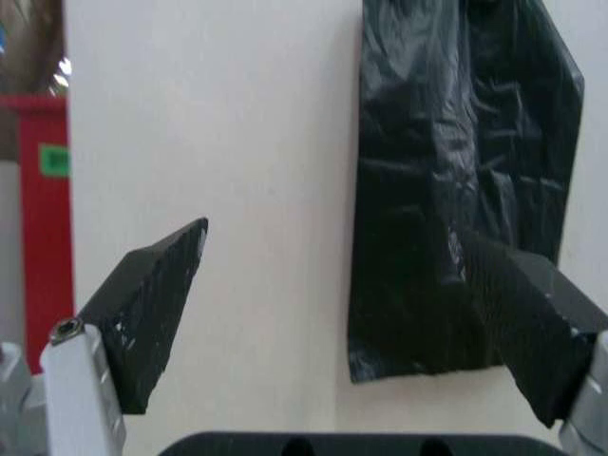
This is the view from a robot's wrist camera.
closer: point (521, 322) or point (427, 94): point (521, 322)
distance camera to point (439, 325): 17.1 in
point (545, 188) depth: 16.9 in
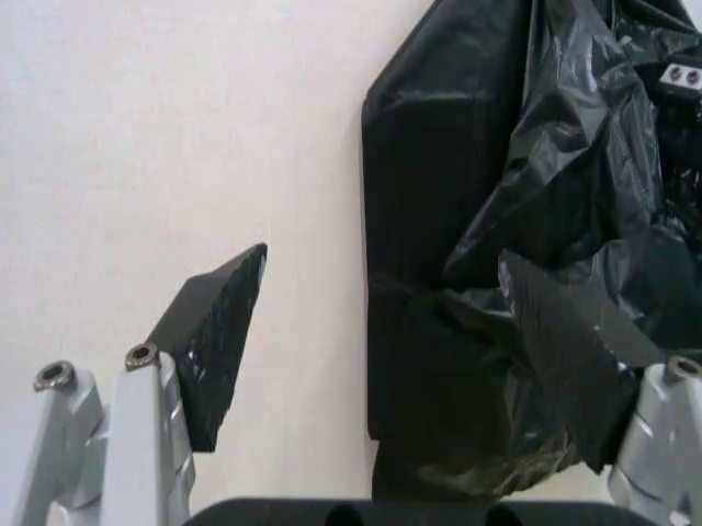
distance camera to point (397, 136): 10.8 in
point (577, 35) depth: 9.5 in
